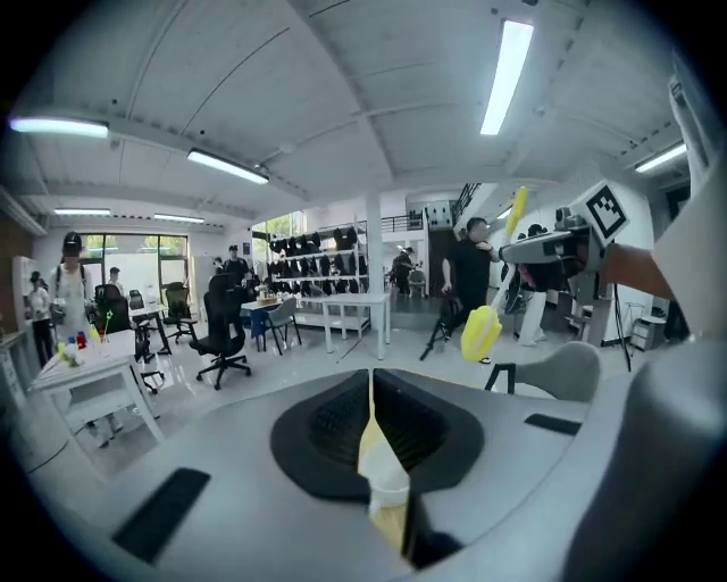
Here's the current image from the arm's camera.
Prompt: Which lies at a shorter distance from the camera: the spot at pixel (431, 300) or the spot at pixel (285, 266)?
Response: The spot at pixel (285, 266).

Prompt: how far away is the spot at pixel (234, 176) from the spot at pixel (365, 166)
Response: 7.5 ft.

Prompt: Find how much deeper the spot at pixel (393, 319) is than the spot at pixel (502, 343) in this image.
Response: 3.6 ft.

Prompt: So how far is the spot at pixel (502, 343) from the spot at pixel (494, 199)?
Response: 10.9 ft.

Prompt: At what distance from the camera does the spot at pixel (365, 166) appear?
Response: 8.4 ft.

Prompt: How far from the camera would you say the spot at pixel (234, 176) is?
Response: 7.2 ft.

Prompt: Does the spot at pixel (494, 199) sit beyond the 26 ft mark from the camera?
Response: No.

